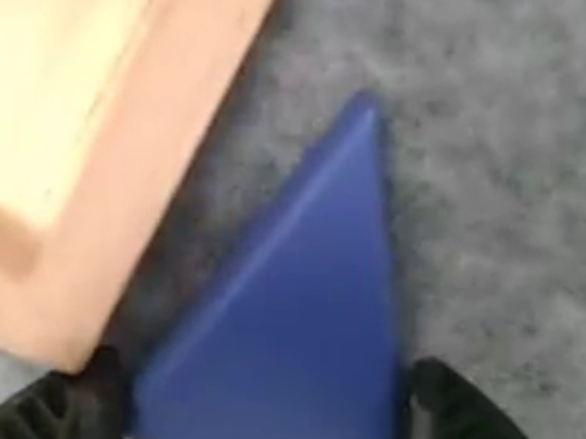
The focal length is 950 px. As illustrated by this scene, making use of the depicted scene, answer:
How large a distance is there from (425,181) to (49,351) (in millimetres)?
48

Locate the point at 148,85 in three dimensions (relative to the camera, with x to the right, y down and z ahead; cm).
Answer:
(-1.5, -1.4, 9.7)

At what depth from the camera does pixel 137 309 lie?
0.116 m

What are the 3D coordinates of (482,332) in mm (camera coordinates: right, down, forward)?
(23, 14, 123)

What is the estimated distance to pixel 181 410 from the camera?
114mm

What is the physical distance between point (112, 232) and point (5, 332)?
0.69 inches

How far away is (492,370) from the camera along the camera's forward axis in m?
0.126

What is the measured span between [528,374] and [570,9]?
0.151 feet

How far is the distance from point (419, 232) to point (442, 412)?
0.021 metres

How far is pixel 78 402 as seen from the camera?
0.106 metres

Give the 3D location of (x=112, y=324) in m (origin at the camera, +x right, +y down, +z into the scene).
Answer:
(-0.022, 0.013, 0.116)

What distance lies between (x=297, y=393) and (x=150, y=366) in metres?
0.018

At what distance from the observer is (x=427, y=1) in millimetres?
107

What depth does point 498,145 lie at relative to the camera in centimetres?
11.4

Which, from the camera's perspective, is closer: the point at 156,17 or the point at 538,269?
the point at 156,17

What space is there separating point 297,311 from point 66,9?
42 mm

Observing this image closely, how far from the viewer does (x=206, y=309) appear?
0.110 metres

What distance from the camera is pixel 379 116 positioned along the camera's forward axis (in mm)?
107

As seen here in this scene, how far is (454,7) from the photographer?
107 mm

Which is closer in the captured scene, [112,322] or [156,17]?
[156,17]
